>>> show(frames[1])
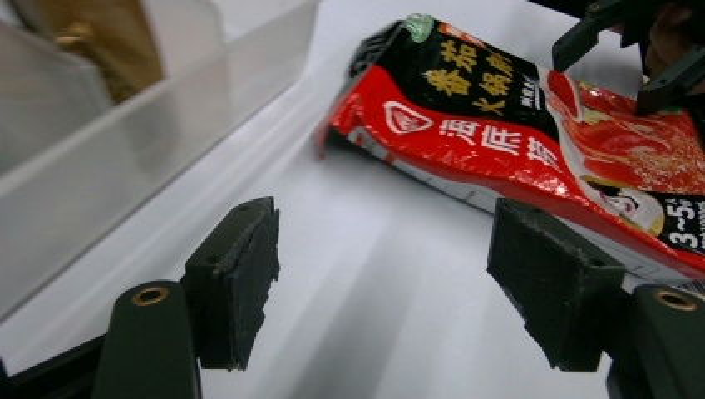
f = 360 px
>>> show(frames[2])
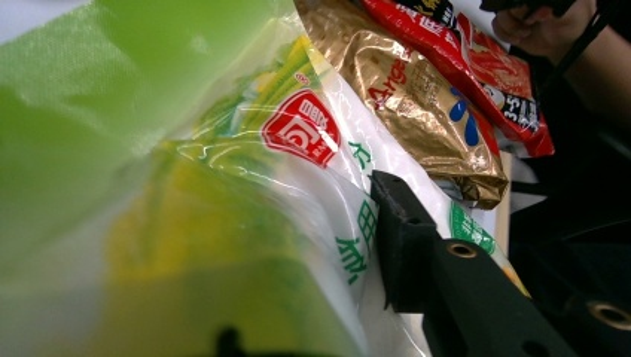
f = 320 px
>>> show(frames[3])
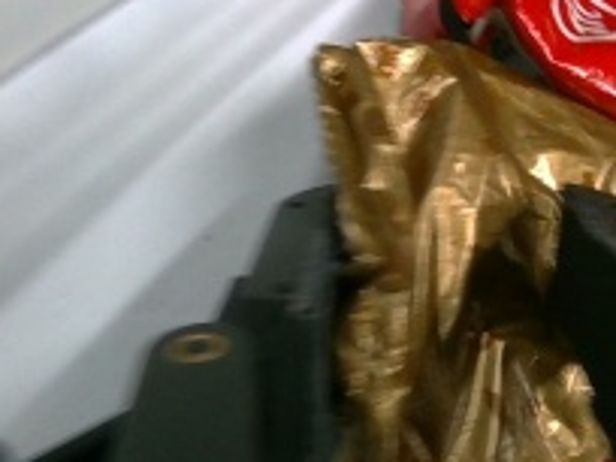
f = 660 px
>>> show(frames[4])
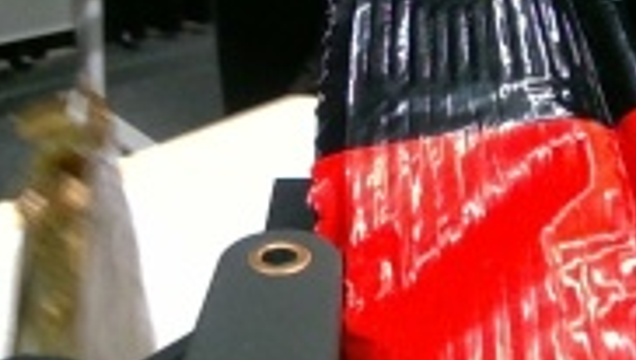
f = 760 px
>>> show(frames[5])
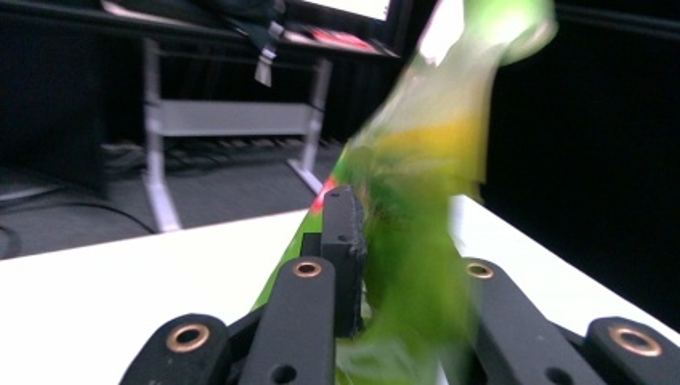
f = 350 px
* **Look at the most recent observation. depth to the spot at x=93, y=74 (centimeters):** 100.2
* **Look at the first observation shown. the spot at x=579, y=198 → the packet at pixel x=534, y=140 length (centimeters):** 3.5
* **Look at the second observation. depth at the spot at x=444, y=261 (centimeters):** 6.7
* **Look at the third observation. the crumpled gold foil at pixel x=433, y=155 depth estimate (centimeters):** 8.7
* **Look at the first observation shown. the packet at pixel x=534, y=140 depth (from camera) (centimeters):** 16.9
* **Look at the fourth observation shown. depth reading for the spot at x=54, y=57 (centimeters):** 222.4
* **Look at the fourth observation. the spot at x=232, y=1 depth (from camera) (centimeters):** 153.5
